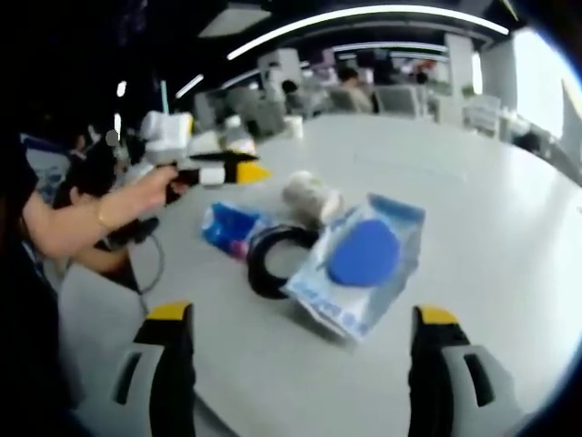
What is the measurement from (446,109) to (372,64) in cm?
135.7

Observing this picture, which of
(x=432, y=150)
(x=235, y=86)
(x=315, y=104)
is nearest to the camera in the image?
(x=432, y=150)

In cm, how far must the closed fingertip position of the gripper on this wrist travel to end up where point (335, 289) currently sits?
8.1

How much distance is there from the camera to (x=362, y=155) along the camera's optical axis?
1.585ft

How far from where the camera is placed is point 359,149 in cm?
51.8

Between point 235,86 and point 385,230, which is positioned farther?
point 235,86

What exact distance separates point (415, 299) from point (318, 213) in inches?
6.92

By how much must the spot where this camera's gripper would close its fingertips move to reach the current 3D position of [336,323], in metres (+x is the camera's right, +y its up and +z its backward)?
(0.023, -0.040, -0.034)

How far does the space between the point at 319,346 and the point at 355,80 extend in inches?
91.89

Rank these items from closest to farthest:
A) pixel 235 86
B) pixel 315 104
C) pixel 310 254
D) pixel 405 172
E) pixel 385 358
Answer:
pixel 385 358, pixel 310 254, pixel 405 172, pixel 315 104, pixel 235 86

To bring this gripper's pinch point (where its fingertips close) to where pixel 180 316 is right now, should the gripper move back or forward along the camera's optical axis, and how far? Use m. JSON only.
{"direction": "back", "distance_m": 0.049}

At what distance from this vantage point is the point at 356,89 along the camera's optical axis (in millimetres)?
1643

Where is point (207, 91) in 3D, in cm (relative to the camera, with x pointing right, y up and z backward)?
(-234.3, 333.6, -371.7)

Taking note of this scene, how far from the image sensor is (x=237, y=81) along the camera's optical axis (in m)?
3.741

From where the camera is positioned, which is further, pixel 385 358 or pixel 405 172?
pixel 405 172

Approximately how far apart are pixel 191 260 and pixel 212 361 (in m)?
0.192

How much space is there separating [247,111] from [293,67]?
1.480 meters

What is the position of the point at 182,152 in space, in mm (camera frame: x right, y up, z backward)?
(-155, 92, -210)

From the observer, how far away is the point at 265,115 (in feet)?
11.281

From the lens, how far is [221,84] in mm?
3707

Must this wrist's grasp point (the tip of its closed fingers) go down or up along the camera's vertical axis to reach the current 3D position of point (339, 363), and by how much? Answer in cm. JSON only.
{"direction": "down", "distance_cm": 8.5}

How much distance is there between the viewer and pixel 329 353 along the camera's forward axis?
16.1cm

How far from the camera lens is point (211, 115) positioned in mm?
4046

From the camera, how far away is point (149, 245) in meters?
0.378

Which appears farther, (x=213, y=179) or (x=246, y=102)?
(x=246, y=102)

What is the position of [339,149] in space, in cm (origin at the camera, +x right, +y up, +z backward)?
(12.1, 21.5, -54.1)

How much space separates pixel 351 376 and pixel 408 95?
6.416 feet
